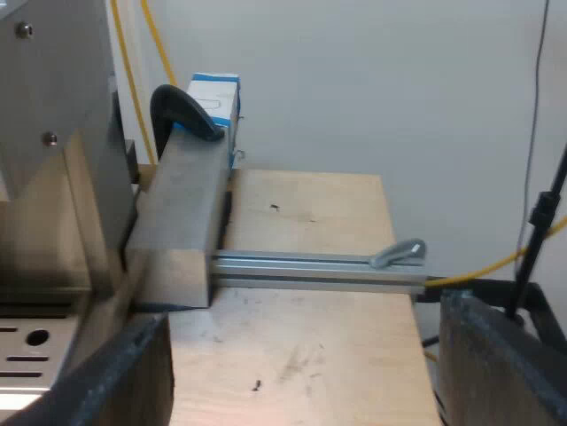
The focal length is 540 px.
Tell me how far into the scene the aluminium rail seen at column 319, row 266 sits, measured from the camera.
Looks like 596 mm.
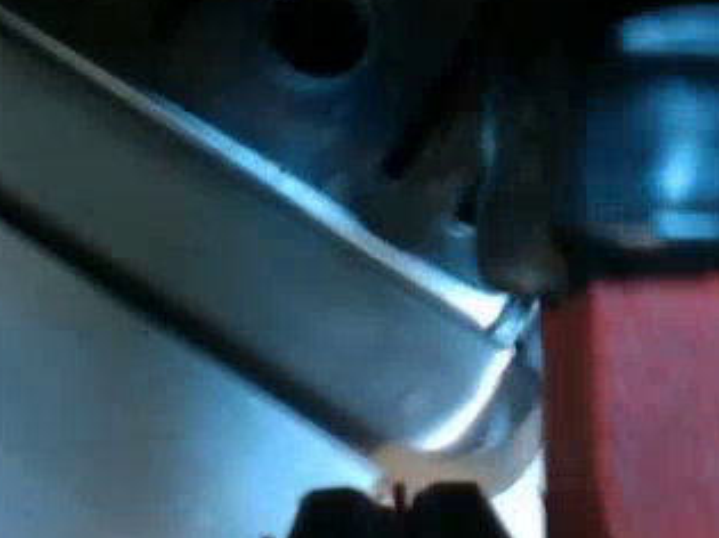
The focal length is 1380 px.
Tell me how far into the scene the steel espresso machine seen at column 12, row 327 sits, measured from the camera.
Looks like 232 mm.
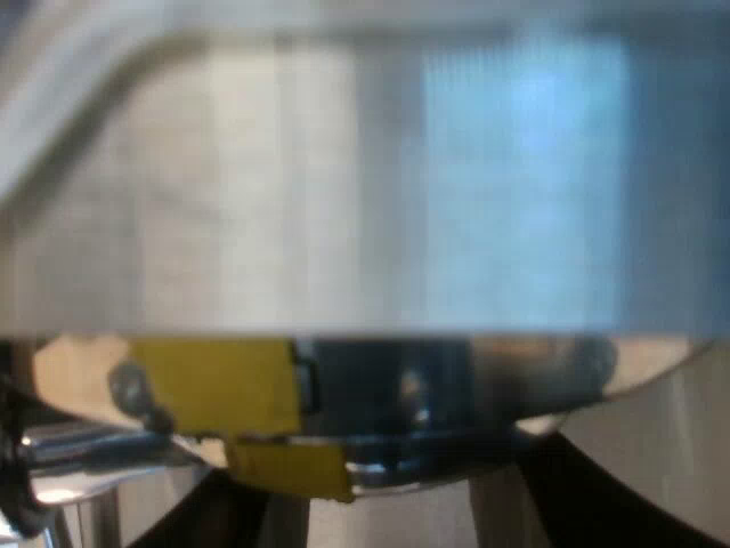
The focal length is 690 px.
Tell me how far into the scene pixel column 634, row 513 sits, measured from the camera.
Looks like 72 mm.
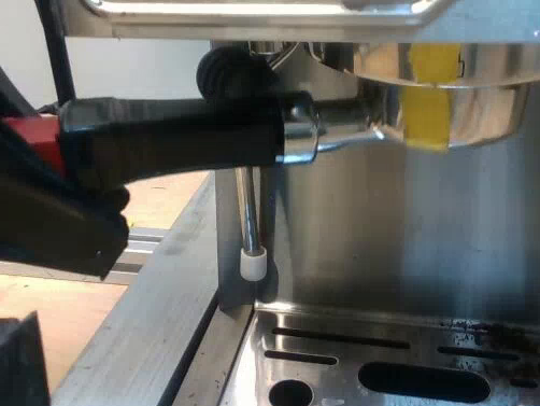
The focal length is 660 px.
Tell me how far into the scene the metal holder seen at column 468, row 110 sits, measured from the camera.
Looks like 209 mm.
